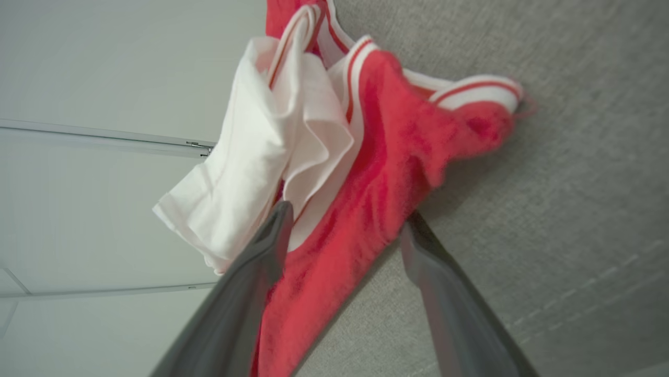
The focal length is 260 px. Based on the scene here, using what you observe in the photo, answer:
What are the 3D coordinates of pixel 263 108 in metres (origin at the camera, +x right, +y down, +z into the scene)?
(-0.027, -0.029, 0.095)

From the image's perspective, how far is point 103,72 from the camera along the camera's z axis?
1.971 feet

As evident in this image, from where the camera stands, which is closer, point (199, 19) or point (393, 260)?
point (393, 260)

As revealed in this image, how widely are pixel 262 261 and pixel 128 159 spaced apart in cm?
95.2

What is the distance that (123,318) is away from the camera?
1270 mm

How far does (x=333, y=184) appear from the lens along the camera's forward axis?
115 millimetres

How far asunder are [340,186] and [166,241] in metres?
1.267

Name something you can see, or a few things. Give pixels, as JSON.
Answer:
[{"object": "garment", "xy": [387, 173]}]

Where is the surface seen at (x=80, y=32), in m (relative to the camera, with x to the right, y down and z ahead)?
(-0.560, -0.336, 0.530)

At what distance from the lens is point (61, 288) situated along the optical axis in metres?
1.135

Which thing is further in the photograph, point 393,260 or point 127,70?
point 127,70

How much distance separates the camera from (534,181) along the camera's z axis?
72 millimetres

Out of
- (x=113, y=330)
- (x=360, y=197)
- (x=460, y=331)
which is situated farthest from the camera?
(x=113, y=330)

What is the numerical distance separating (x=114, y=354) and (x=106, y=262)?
1.727 ft

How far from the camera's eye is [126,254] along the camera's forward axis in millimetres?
1104

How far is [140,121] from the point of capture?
0.712 metres

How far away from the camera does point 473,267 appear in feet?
0.296

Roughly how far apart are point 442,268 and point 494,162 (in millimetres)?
37
